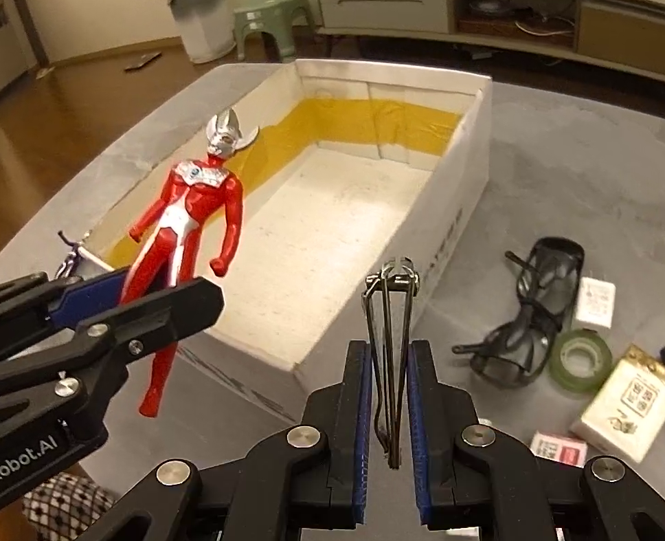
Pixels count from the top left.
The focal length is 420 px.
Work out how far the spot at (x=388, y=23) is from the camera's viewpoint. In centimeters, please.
Approximately 154.7 cm.
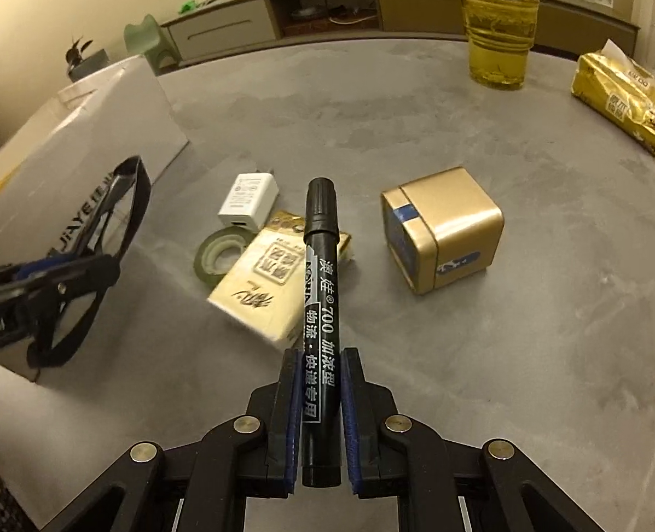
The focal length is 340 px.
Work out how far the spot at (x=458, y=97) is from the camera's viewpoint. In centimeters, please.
Approximately 30.1 cm.
